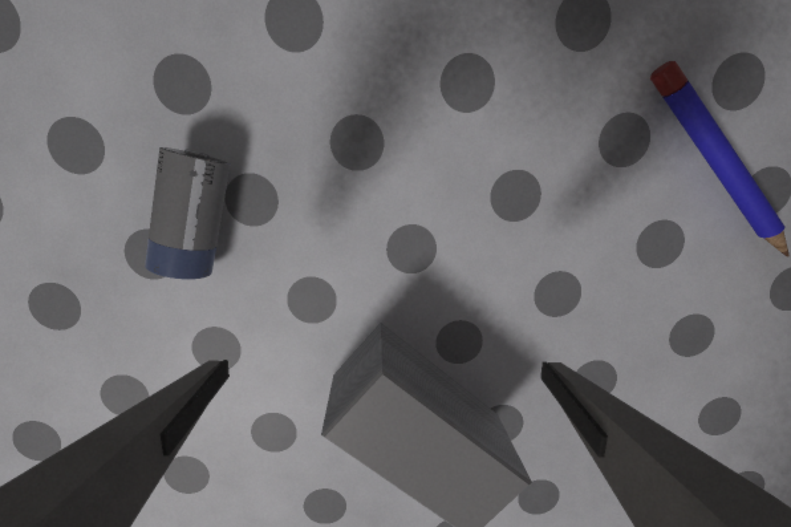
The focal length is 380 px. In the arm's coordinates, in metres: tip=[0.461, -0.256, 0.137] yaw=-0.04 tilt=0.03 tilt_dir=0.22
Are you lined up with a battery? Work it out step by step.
Battery: at (186, 214)
Going straight down, the gripper lands at: (382, 303)
Gap right in the image ≈ -0.078 m
Gap up in the image ≈ 0.047 m
Image right, in the arm's axes = (cos(yaw), sin(yaw)) = (cos(-0.04), sin(-0.04)) = (0.999, -0.040)
Image up, in the arm's axes = (-sin(yaw), cos(yaw)) = (0.040, 0.999)
Move = gap right × image right + gap up × image up = -0.078 × (0.999, -0.040) + 0.047 × (0.040, 0.999) = (-0.076, 0.050) m
Goal = tip + move = (0.461, -0.256) + (-0.076, 0.050) = (0.385, -0.206) m
Length of the move = √((-0.076)² + 0.050²) = 0.091 m
Lined up (within 0.02 m)? 0.091 ≥ 0.02, so no
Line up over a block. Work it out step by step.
Block: at (422, 433)
Going straight down, the gripper lands at: (382, 303)
Gap right in the image ≈ 0.014 m
Gap up in the image ≈ -0.036 m
Image right, in the arm's axes = (cos(yaw), sin(yaw)) = (cos(-0.04), sin(-0.04)) = (0.999, -0.040)
Image up, in the arm's axes = (-sin(yaw), cos(yaw)) = (0.040, 0.999)
Move = gap right × image right + gap up × image up = 0.014 × (0.999, -0.040) + (-0.036) × (0.040, 0.999) = (0.013, -0.037) m
Goal = tip + move = (0.461, -0.256) + (0.013, -0.037) = (0.474, -0.293) m
Length of the move = √(0.013² + (-0.037)²) = 0.039 m
Already lined up (within 0.02 m)? 0.039 ≥ 0.02, so no
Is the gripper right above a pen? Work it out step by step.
Pen: at (719, 153)
Going straight down, the gripper lands at: (382, 303)
Gap right in the image ≈ 0.148 m
Gap up in the image ≈ 0.073 m
Image right, in the arm's axes = (cos(yaw), sin(yaw)) = (cos(-0.04), sin(-0.04)) = (0.999, -0.040)
Image up, in the arm's axes = (-sin(yaw), cos(yaw)) = (0.040, 0.999)
Move = gap right × image right + gap up × image up = 0.148 × (0.999, -0.040) + 0.073 × (0.040, 0.999) = (0.151, 0.067) m
Goal = tip + move = (0.461, -0.256) + (0.151, 0.067) = (0.612, -0.189) m
Length of the move = √(0.151² + 0.067²) = 0.165 m
Lined up (within 0.02 m)? 0.165 ≥ 0.02, so no
